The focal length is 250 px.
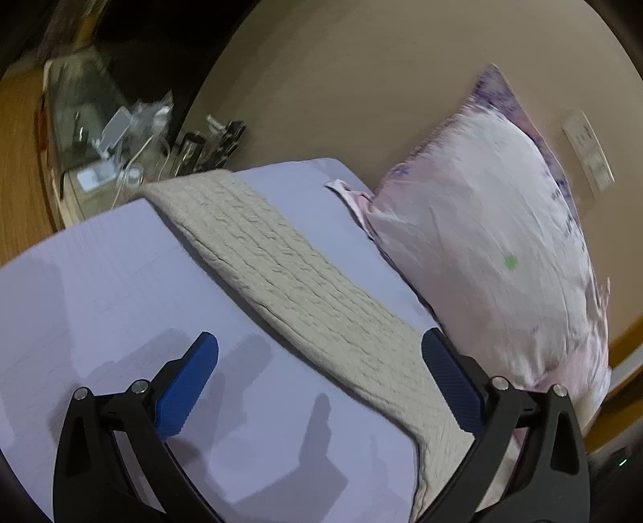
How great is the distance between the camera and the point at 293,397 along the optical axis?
14.6 cm

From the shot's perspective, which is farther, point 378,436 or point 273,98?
point 273,98

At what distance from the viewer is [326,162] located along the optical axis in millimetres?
393

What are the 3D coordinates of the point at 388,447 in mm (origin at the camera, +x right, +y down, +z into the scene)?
(56, 149, 157)

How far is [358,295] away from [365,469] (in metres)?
0.16

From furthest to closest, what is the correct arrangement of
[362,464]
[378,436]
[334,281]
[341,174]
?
[341,174]
[334,281]
[378,436]
[362,464]

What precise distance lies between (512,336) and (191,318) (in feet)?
1.29

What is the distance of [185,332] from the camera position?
124 mm

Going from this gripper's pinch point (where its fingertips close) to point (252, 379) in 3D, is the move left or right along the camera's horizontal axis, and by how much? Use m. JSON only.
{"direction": "left", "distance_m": 0.040}

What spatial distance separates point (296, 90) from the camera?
43.6 cm

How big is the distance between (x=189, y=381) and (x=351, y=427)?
5.10 inches

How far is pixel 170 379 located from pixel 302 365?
0.11 meters

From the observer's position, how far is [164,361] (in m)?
0.11

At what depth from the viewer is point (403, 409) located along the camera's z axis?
181mm

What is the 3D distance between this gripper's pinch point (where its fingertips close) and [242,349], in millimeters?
53

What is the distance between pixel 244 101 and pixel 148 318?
57.6 centimetres

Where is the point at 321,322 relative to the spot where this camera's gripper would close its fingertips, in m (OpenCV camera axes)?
(0.002, 0.008, 0.051)

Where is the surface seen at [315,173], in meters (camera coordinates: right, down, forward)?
(-0.005, -0.129, 0.332)

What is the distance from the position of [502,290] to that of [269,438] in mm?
314

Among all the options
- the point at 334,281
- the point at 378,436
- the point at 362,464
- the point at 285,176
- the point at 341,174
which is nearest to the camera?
the point at 362,464

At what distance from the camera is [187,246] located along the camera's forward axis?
0.503 feet

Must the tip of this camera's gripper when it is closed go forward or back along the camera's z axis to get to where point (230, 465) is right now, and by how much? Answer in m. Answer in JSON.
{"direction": "back", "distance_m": 0.035}

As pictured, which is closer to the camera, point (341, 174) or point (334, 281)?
point (334, 281)

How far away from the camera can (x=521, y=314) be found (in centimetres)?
25.9

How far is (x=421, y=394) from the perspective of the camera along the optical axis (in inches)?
8.52

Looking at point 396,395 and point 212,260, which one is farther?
point 396,395

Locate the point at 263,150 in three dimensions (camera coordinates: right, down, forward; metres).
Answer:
(-0.127, -0.263, 0.519)
